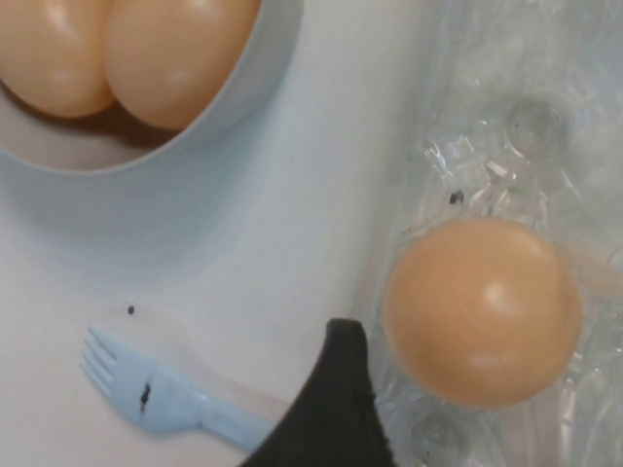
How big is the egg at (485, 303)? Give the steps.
Physical size: about 4.6 cm
Edges: (453, 401), (512, 222)
Apparent size = sqrt((512 - 453)^2 + (401 - 222)^2) = 188 px
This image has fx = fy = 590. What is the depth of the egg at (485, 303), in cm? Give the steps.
Depth = focal length * physical size / apparent size = 590 * 4.6 / 188 = 14.4 cm
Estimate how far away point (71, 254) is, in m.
0.238
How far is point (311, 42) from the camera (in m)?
0.189
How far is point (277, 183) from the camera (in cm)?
19.9
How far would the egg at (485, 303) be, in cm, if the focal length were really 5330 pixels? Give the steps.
Depth = focal length * physical size / apparent size = 5330 * 4.6 / 188 = 130.4 cm
